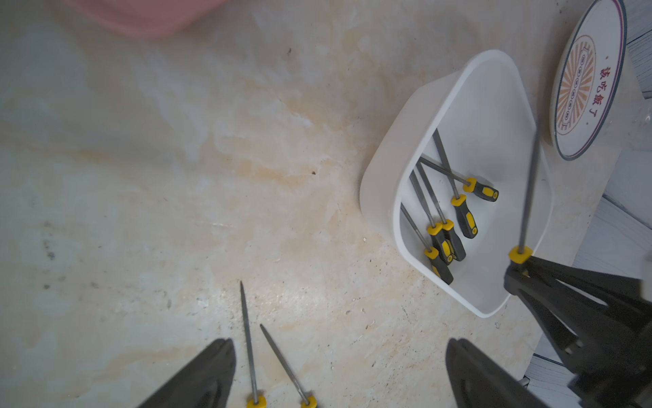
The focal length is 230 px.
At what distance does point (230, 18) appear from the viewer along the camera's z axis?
0.137m

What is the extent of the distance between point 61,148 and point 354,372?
310mm

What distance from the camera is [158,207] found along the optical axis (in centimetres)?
14.4

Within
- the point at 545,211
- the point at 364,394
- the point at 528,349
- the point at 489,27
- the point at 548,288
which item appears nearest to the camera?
the point at 548,288

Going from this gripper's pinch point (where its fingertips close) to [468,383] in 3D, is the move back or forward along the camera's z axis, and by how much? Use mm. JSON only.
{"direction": "back", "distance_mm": 22}

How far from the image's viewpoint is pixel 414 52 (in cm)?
20.2

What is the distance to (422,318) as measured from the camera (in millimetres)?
313

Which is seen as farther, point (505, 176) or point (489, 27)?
point (505, 176)

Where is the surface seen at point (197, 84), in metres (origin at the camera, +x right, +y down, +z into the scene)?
(-0.081, -0.072, 0.137)

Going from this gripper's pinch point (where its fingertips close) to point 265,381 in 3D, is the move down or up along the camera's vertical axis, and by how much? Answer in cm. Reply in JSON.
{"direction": "down", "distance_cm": 10.0}

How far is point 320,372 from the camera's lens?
24.7 cm

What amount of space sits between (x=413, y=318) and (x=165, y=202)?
299mm

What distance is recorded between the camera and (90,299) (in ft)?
0.458

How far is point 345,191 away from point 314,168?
0.120 feet

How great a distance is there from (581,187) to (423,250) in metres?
0.458

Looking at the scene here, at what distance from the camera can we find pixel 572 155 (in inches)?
14.07

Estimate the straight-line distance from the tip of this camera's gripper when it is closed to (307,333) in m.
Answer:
0.146

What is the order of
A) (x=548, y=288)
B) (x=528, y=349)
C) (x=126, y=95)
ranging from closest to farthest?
(x=126, y=95)
(x=548, y=288)
(x=528, y=349)

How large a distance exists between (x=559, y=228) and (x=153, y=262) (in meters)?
0.661

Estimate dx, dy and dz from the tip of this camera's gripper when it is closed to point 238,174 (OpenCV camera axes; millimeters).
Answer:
(-66, -75, 66)

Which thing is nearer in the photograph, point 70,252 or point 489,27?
point 70,252

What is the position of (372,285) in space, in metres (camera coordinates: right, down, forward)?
(0.046, 0.076, 0.252)

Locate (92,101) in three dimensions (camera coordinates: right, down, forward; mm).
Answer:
(-125, -54, 119)

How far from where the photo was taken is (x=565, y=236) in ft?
1.621

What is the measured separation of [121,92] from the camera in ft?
0.405

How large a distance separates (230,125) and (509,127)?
0.244m

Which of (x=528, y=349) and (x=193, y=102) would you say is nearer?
(x=193, y=102)
